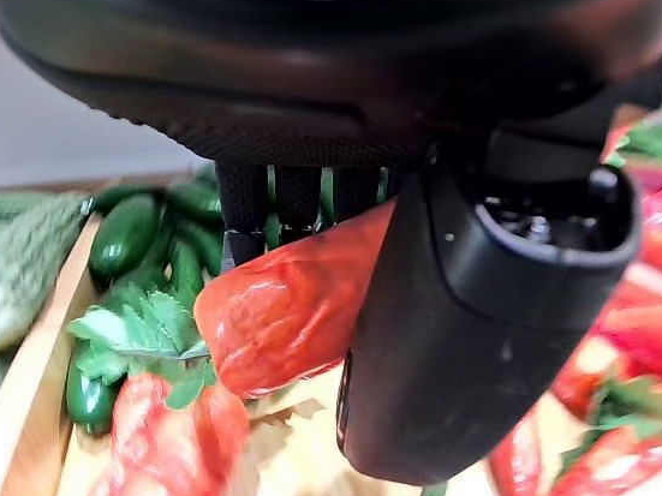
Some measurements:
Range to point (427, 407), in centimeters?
About 7 cm.
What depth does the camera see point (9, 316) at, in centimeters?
Close to 19 cm.
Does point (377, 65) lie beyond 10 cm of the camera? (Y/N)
N.
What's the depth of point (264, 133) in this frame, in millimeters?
It's 70 mm away.
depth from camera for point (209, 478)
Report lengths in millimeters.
The camera is 144 mm from point (209, 478).
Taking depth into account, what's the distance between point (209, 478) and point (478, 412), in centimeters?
It comes to 12 cm.
